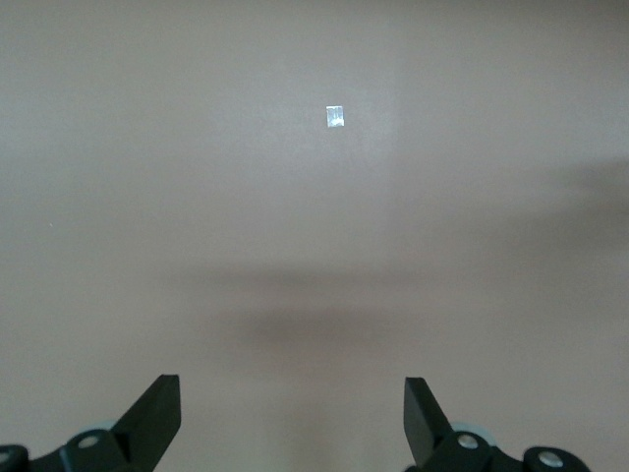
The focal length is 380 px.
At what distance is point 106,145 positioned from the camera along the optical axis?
1.914 feet

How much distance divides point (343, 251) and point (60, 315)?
48.0cm

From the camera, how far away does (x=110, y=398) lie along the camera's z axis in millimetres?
650

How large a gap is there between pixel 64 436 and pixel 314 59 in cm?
75.8

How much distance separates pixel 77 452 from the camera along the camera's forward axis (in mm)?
99

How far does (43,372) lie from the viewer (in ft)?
2.108

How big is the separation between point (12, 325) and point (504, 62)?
2.921ft

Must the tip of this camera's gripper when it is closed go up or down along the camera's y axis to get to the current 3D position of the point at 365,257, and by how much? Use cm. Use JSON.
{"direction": "up", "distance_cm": 3.5}

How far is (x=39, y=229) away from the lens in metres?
0.604

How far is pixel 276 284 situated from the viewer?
0.618 metres

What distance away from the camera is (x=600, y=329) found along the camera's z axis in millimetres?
631

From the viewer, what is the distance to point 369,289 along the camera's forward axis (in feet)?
2.032

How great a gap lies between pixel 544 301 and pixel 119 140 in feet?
2.384

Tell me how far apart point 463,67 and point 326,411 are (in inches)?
23.44

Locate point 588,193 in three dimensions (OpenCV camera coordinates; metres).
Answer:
(0.426, -0.074, 0.595)

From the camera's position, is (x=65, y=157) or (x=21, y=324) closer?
(x=65, y=157)

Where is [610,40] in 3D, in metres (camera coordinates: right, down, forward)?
(0.433, -0.294, 0.559)

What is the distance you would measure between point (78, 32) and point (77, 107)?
106mm

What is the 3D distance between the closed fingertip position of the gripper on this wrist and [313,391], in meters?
0.522

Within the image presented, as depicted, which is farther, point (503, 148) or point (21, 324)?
point (21, 324)

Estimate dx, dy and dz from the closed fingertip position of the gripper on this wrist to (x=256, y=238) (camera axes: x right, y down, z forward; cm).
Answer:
(-8.7, -6.5, 44.2)

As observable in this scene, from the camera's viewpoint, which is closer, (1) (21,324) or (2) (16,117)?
(2) (16,117)

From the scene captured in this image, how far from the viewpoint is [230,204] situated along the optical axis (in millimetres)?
598

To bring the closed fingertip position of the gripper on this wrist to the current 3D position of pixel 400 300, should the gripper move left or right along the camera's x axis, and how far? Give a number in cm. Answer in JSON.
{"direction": "right", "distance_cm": 14.6}

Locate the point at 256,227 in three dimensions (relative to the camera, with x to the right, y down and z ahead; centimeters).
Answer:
(-9.7, -2.0, 60.4)
